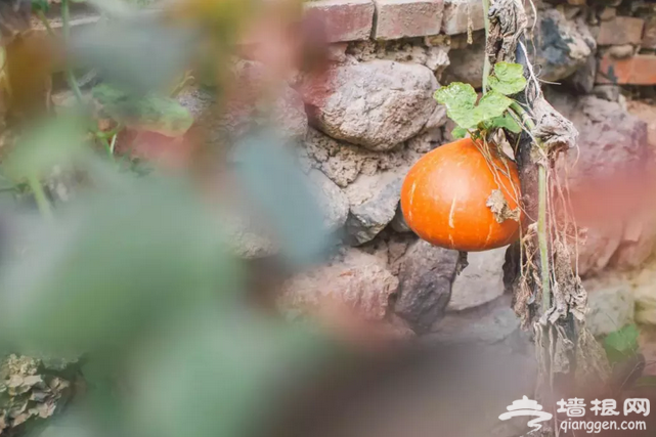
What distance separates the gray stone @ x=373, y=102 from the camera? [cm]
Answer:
The depth is 177.5 cm.
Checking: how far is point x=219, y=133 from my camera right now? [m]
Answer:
Maybe 0.922 m.
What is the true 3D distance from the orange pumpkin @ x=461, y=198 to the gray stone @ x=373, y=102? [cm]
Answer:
Best guess: 40.4 cm.
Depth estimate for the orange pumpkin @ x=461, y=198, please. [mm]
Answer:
Approximately 1432 mm.
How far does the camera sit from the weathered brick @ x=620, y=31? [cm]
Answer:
The weathered brick @ x=620, y=31 sits about 217.5 cm away.
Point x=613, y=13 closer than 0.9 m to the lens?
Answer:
No.
